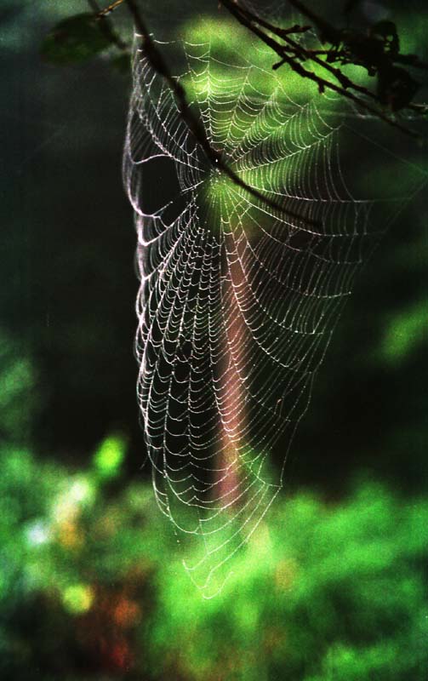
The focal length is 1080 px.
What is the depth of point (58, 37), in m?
0.747
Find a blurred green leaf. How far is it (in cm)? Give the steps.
Pixel: (74, 41)
Opposite edges: (40, 53), (101, 31)
Size in the image = √((101 - 40)² + (53 - 31)²) = 65 px
Physical size ≈ 4.5 cm
Distance from the camera = focal length × physical size / size in the image = 1080 × 4.5 / 65 = 74.8 cm
